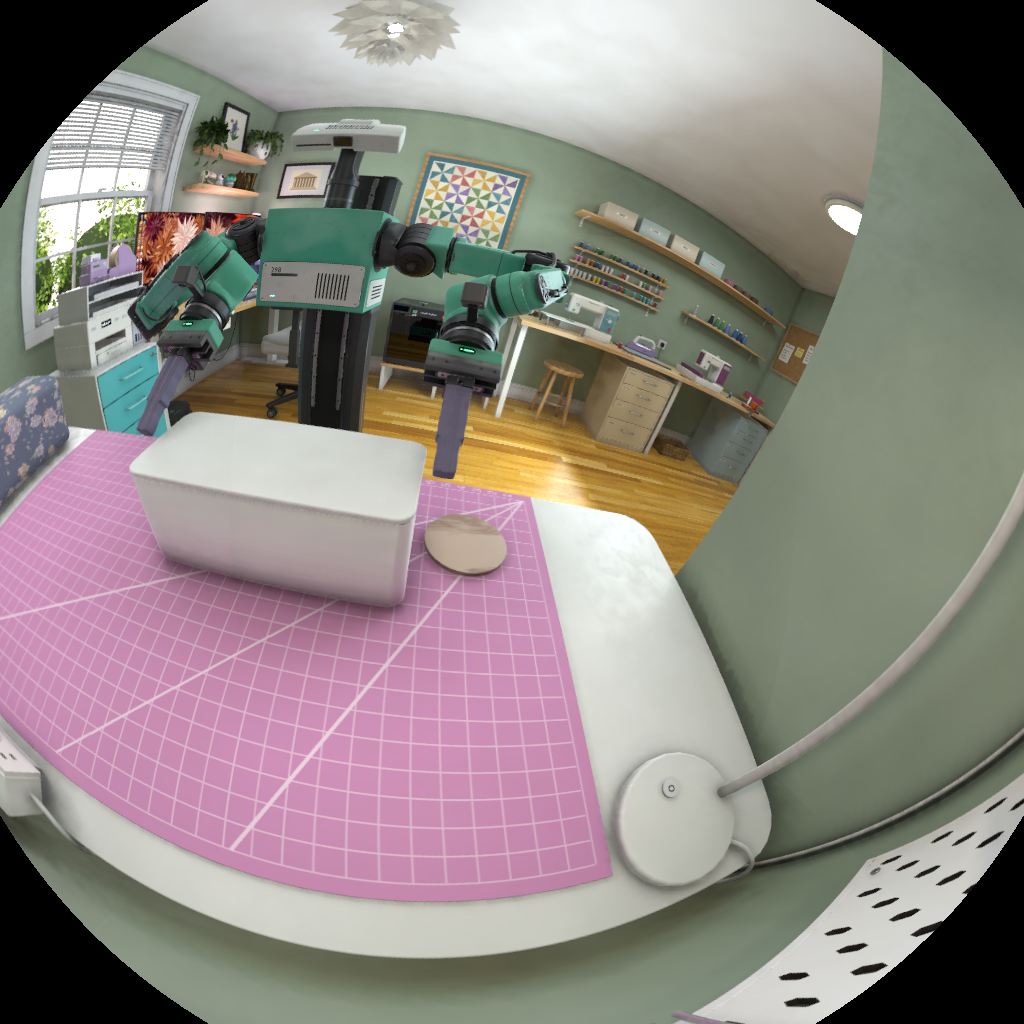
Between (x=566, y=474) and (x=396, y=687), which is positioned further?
(x=566, y=474)

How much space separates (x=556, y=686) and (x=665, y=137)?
8.874ft

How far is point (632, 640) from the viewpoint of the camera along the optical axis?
0.42 metres

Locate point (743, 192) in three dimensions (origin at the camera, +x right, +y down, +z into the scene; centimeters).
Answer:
(157.4, -217.2, 136.6)

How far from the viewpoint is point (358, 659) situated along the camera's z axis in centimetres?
30.0

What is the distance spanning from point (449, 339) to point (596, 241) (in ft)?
9.30

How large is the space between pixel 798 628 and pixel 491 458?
1898mm

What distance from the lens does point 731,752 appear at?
0.31 meters

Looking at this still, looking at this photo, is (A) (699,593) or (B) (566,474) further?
(B) (566,474)

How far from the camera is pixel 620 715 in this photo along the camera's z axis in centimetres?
32.9

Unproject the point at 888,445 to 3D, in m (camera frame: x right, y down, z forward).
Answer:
(0.408, -0.072, 0.229)

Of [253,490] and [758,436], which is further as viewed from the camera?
[758,436]

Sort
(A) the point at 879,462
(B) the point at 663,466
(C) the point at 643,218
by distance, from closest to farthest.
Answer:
(A) the point at 879,462 → (C) the point at 643,218 → (B) the point at 663,466

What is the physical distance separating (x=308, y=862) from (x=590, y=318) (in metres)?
3.26

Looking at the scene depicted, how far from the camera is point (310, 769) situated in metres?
0.20

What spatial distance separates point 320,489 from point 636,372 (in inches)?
104.66

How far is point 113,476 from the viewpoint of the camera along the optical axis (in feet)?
1.04

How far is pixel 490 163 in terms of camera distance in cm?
177.5

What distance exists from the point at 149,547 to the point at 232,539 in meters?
0.18

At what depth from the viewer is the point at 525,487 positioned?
1.96 metres

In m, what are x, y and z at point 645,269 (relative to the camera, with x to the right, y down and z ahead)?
(1.125, -2.044, 2.398)

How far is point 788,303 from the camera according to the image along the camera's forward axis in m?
2.52

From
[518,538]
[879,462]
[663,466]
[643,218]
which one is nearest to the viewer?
[879,462]
